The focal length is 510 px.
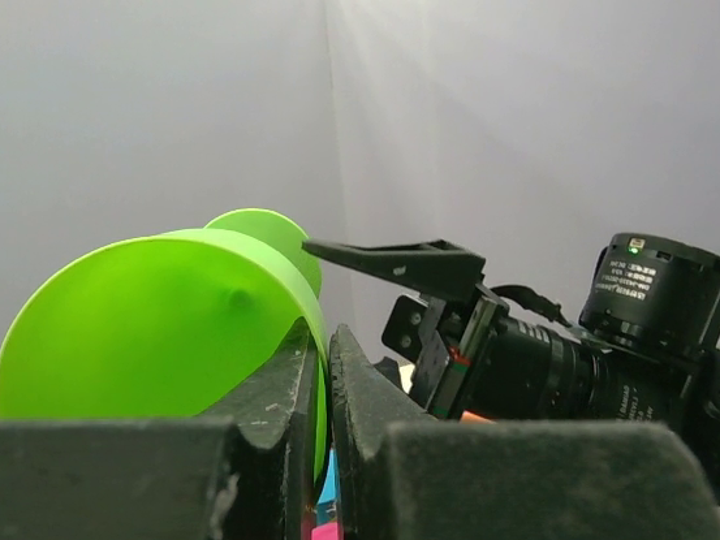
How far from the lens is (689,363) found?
267 millimetres

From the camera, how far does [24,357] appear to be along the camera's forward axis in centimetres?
11.8

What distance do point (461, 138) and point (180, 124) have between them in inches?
18.27

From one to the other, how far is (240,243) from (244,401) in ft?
0.208

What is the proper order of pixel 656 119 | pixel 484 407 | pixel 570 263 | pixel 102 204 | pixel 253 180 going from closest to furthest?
pixel 484 407 < pixel 656 119 < pixel 102 204 < pixel 570 263 < pixel 253 180

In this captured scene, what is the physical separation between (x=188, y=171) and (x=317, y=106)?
0.315 m

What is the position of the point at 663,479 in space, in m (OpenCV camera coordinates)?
(0.019, 0.013, 0.033)

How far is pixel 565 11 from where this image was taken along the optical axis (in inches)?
27.96

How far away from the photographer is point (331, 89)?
102.9cm

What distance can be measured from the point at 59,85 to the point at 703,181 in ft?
2.854

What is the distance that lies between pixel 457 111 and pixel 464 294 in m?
0.693

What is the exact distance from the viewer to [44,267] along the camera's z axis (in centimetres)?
68.1

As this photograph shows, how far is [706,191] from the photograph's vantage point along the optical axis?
2.211 feet

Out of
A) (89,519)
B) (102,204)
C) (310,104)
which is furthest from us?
(310,104)

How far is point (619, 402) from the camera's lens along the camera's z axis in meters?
0.253

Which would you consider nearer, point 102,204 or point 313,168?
point 102,204

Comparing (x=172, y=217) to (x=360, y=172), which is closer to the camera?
(x=172, y=217)

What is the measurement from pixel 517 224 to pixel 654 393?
0.612 metres

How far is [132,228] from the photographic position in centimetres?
76.5

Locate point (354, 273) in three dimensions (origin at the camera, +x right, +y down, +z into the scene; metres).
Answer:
(-0.013, 0.009, 1.135)

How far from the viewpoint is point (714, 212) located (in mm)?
675

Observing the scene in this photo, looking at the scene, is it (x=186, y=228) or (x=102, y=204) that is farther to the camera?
(x=186, y=228)

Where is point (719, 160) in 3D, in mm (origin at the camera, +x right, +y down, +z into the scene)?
(448, -137, 656)
